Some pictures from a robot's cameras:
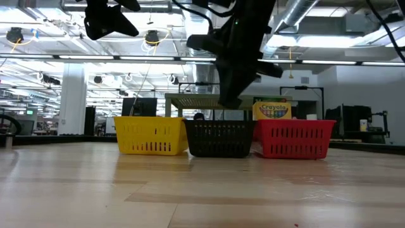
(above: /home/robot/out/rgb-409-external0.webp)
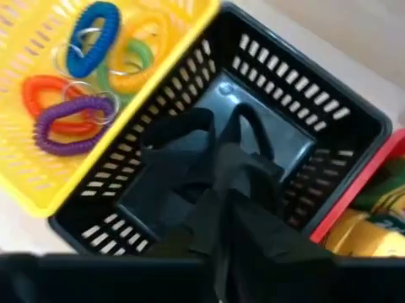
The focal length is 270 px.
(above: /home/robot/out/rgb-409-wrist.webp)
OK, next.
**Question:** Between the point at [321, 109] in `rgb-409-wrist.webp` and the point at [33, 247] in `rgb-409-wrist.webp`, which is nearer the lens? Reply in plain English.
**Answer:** Between the point at [321, 109] in `rgb-409-wrist.webp` and the point at [33, 247] in `rgb-409-wrist.webp`, the nearer to the camera turns out to be the point at [321, 109] in `rgb-409-wrist.webp`.

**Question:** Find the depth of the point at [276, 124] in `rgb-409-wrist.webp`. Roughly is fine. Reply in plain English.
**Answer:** Along the camera's viewing axis, the point at [276, 124] in `rgb-409-wrist.webp` is 20 cm out.

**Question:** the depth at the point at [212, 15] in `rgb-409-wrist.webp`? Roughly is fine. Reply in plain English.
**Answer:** The camera sees the point at [212, 15] in `rgb-409-wrist.webp` at a depth of 14 cm.

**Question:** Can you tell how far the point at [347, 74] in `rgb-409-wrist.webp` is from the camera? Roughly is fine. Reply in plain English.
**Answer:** The estimated depth of the point at [347, 74] in `rgb-409-wrist.webp` from the camera is 20 cm.

